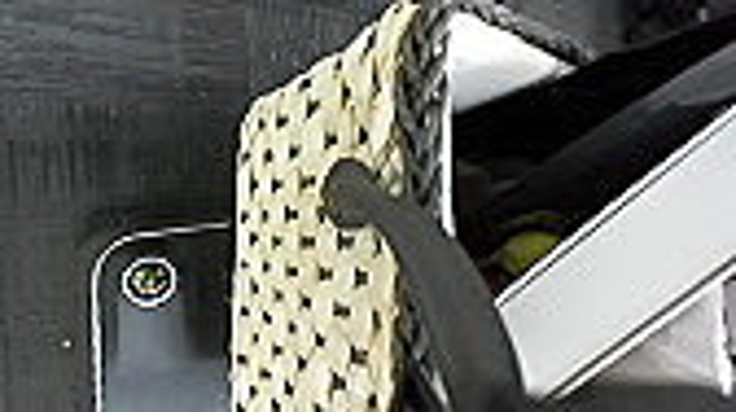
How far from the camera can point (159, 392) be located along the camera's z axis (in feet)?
1.381

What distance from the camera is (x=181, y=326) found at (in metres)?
0.444

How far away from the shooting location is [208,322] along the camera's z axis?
460 millimetres

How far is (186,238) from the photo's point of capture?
1.537ft

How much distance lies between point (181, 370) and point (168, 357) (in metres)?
0.021

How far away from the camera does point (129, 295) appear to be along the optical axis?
1.387ft

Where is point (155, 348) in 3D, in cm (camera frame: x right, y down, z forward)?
(-22.7, 14.4, 42.7)

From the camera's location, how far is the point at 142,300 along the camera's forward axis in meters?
0.428

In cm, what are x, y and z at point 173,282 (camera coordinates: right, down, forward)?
(-21.6, 7.5, 44.5)

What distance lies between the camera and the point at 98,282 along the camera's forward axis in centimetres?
41.2

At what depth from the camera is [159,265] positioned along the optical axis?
1.446 feet

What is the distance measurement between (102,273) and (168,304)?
74mm

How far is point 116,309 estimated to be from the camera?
0.415 meters

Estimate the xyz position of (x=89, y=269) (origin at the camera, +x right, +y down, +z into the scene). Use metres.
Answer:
(-0.296, 0.057, 0.423)
